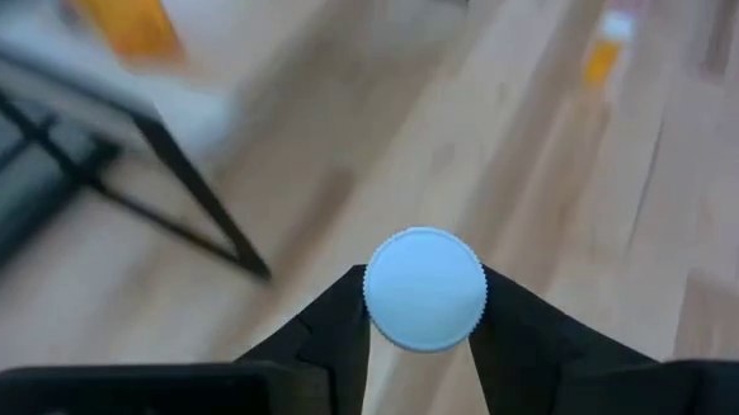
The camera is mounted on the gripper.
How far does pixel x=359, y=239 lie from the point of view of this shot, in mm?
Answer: 341 mm
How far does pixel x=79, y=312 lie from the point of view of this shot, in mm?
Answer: 326 mm
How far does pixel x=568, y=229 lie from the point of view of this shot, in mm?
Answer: 331 mm
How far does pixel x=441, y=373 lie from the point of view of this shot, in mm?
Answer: 282 mm
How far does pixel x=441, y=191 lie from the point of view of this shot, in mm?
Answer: 359 mm
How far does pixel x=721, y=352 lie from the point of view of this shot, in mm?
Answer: 274 mm
